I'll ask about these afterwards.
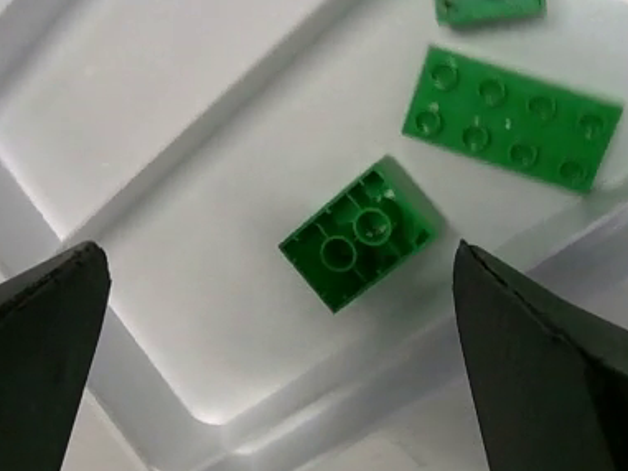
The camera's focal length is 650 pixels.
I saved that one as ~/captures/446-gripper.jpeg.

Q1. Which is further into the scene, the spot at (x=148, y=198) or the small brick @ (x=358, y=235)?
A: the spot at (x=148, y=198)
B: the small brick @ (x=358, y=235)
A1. A

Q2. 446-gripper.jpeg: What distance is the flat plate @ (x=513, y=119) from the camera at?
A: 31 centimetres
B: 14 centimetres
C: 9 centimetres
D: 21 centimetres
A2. D

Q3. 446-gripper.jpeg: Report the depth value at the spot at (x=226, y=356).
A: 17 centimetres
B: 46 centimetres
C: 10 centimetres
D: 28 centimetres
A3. D

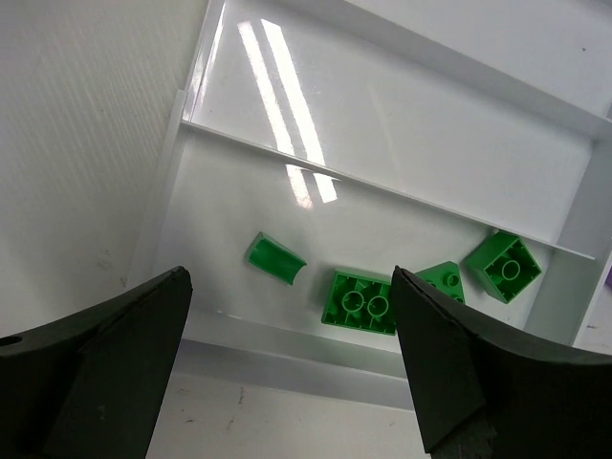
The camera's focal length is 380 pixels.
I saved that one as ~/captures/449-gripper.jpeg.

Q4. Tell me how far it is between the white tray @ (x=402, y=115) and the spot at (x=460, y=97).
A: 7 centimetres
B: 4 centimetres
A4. B

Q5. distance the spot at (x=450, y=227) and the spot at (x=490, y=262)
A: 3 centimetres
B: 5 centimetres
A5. A

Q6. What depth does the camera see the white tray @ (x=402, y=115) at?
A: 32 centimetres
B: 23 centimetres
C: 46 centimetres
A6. B

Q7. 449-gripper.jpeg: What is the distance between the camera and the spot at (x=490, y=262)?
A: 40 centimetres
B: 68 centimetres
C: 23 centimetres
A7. C

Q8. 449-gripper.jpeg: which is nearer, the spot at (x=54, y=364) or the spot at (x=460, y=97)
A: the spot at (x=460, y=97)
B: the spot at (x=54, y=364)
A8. B

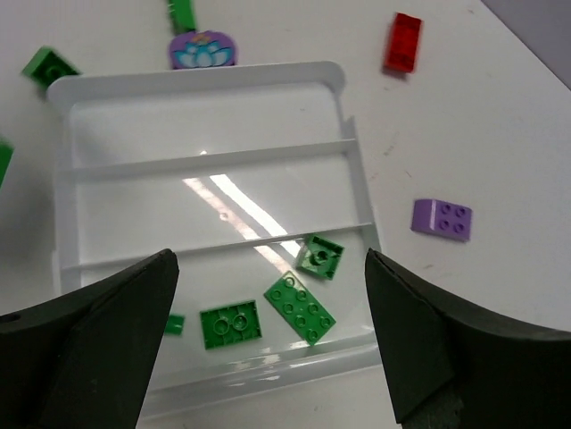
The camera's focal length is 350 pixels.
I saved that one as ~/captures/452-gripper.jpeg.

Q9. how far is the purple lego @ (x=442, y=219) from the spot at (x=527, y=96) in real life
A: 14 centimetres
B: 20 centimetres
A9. B

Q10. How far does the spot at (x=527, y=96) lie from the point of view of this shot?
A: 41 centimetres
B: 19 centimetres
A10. A

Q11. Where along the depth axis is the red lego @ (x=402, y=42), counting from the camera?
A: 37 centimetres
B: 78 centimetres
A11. A

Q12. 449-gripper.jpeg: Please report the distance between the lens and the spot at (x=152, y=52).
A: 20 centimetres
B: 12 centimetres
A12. A

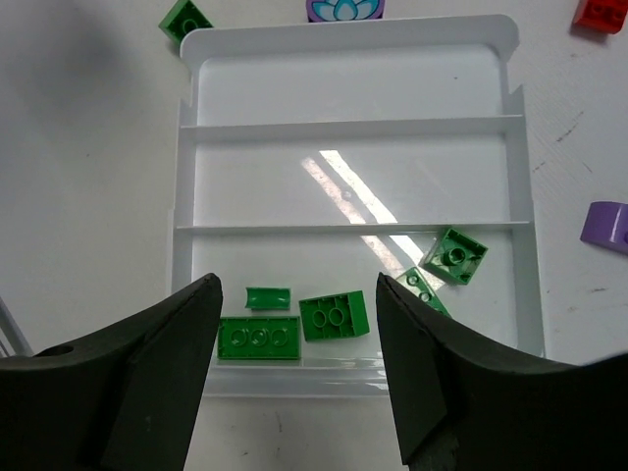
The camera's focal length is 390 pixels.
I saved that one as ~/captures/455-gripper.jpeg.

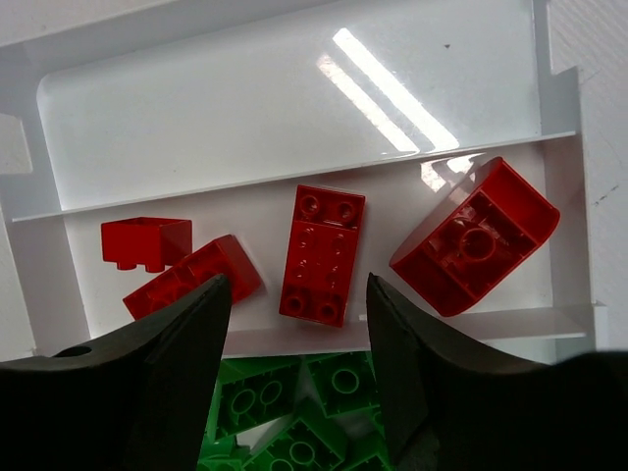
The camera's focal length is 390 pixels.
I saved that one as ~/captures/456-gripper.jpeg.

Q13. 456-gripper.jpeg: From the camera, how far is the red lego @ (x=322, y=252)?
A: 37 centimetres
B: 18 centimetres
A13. B

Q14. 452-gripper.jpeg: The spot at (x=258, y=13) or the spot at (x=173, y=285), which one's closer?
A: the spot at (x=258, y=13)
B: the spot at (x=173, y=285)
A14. B

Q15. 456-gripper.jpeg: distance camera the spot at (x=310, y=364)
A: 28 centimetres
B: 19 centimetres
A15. B

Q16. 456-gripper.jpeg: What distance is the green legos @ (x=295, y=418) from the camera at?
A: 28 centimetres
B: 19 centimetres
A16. B

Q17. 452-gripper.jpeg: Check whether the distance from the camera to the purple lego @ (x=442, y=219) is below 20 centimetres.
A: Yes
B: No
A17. B

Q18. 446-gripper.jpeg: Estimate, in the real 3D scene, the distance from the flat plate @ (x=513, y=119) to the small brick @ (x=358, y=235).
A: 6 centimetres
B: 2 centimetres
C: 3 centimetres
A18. A

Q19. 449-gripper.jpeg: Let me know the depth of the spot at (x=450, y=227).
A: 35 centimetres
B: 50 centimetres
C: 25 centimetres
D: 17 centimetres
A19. C

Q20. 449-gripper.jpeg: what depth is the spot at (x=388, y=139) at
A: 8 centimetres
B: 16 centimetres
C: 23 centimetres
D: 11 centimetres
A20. C

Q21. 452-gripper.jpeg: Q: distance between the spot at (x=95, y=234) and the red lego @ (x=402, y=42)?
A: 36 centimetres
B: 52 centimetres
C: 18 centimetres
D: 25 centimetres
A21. A

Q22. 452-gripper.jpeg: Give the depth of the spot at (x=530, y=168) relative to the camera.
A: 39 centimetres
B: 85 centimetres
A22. A

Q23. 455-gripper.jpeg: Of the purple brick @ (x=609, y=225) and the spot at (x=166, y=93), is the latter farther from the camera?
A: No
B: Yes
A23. B

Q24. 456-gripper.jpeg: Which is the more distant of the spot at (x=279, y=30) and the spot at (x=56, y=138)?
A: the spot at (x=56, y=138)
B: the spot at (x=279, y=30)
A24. A

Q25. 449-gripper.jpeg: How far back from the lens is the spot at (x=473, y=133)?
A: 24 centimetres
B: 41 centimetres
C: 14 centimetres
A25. A

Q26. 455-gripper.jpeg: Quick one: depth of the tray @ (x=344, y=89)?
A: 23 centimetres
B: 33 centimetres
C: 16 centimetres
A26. B

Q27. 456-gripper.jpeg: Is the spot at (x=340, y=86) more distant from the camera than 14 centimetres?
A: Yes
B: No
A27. A

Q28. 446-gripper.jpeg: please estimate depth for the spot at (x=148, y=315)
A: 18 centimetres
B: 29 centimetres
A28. B

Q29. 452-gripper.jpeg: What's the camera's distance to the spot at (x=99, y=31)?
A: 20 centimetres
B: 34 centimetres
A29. B

